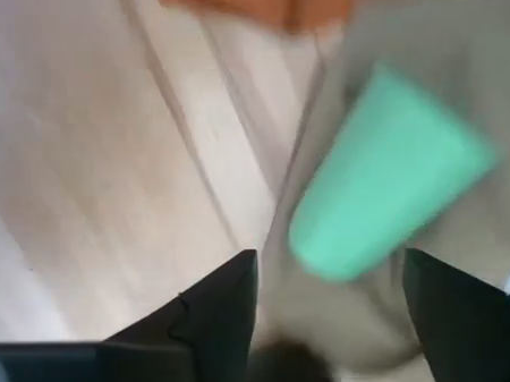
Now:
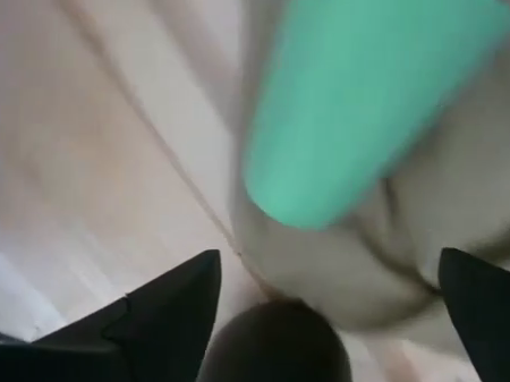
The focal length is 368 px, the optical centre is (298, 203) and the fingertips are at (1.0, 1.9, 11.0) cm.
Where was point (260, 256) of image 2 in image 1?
[278, 299]
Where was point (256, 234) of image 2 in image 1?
[280, 279]
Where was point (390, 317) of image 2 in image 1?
[382, 363]
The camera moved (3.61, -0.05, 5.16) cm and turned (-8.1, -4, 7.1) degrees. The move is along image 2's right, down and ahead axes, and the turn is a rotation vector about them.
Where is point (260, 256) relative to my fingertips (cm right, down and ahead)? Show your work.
Same point in image 1: (278, 299)
Lens distortion: small
Corrected for the turn = (278, 299) rotated by (8.1, 4, -7.1) degrees = (312, 245)
Shift in x = 312 - 260 = 52 px
Pixels from centre = 312 - 298 = 14 px
Depth = (focal length * move right - pixels from centre * move ahead) / shift = (368 * 3.61 - 14 * 5.16) / 52 = (1328.48 - 72.24) / 52 = 1256.24 / 52 = 24.2 cm
Right of the camera = (x - centre x) * depth / focal length = (260 - 298) * 24.2 / 368 = -2.5 cm
Down from the camera = (y - centre y) * depth / focal length = (256 - 203) * 24.2 / 368 = 3.5 cm
From the fingertips = (right, down, depth) - fingertips = (-2.5, 3.5, 24.2) - (1.0, 1.9, 11.0) = (-3.5, 1.6, 13.2) cm
Between the fingers? no
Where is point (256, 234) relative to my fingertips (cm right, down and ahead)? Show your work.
Same point in image 1: (280, 279)
Lens distortion: small
Corrected for the turn = (280, 279) rotated by (8.1, 4, -7.1) degrees = (312, 226)
Shift in x = 312 - 256 = 56 px
Pixels from centre = 312 - 298 = 14 px
Depth = (focal length * move right - pixels from centre * move ahead) / shift = (368 * 3.61 - 14 * 5.16) / 56 = (1328.48 - 72.24) / 56 = 1256.24 / 56 = 22.4 cm
Right of the camera = (x - centre x) * depth / focal length = (256 - 298) * 22.4 / 368 = -2.6 cm
Down from the camera = (y - centre y) * depth / focal length = (234 - 203) * 22.4 / 368 = 1.9 cm
From the fingertips = (right, down, depth) - fingertips = (-2.6, 1.9, 22.4) - (1.0, 1.9, 11.0) = (-3.6, 0.0, 11.4) cm
Between the fingers? no
